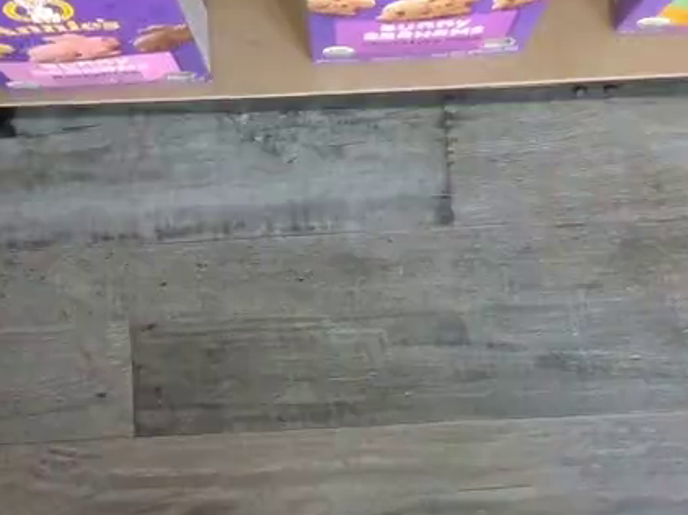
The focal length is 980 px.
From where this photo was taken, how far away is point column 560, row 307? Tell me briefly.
About 71.4 centimeters.
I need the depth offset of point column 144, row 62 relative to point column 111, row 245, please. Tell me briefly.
Approximately -12.4 centimeters.
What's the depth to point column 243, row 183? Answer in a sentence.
The camera is 72.6 centimeters from point column 243, row 183.
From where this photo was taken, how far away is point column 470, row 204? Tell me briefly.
Close to 72.4 centimeters.
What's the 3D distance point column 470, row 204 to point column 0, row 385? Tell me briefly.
~36.9 centimeters
